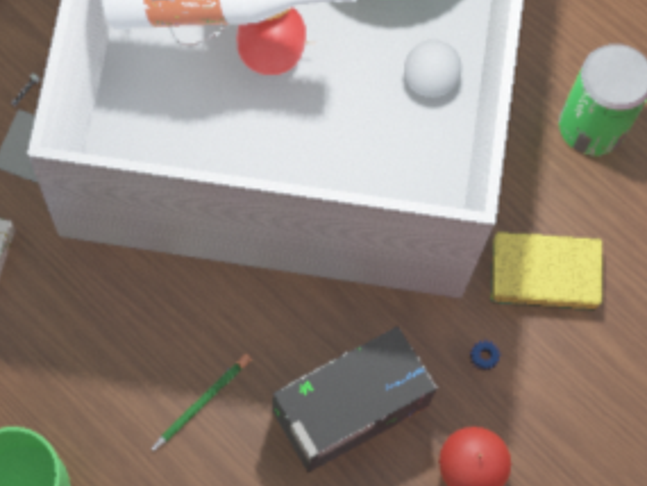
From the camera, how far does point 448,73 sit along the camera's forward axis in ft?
5.02

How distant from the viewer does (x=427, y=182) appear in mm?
1544

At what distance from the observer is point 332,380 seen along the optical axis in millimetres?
1396

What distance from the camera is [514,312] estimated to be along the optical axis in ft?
4.95

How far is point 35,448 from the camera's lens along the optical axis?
1.44 m

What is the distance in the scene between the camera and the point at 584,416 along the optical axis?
1.48 m
